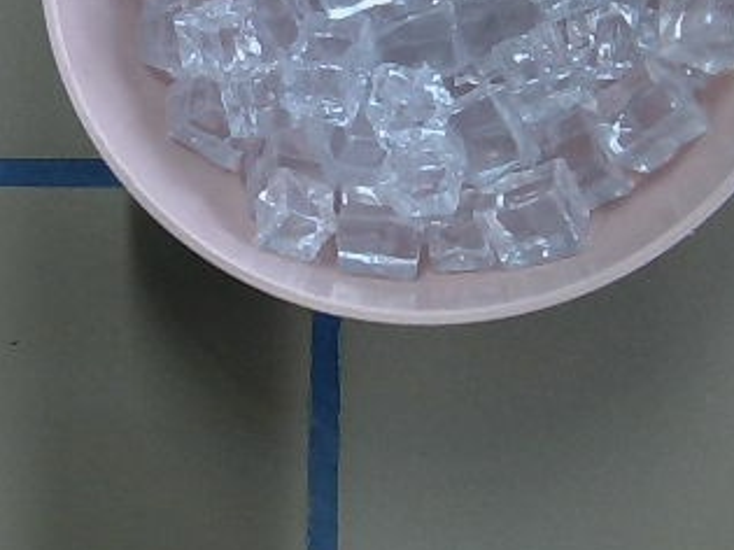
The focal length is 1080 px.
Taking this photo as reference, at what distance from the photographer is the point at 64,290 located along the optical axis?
1.225 feet

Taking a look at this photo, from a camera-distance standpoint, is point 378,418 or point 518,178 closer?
point 518,178

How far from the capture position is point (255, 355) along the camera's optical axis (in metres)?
0.372

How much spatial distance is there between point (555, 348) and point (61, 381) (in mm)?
171

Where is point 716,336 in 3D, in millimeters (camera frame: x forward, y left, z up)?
(370, -115, -20)

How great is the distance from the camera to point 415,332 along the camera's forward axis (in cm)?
37.1

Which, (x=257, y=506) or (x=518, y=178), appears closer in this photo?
(x=518, y=178)

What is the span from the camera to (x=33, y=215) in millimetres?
375

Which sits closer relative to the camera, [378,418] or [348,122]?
[348,122]

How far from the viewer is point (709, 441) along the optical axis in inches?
14.51

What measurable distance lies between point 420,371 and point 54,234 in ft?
0.450

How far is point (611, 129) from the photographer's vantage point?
31.5 cm

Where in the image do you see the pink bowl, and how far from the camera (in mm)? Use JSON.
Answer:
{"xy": [178, 208], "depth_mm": 288}

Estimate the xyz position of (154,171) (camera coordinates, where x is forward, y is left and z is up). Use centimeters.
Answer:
(29.5, 5.9, 2.9)

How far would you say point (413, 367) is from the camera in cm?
37.1

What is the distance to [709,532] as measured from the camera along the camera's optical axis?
368mm

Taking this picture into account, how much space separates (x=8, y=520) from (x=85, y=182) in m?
0.122

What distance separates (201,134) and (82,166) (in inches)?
2.89
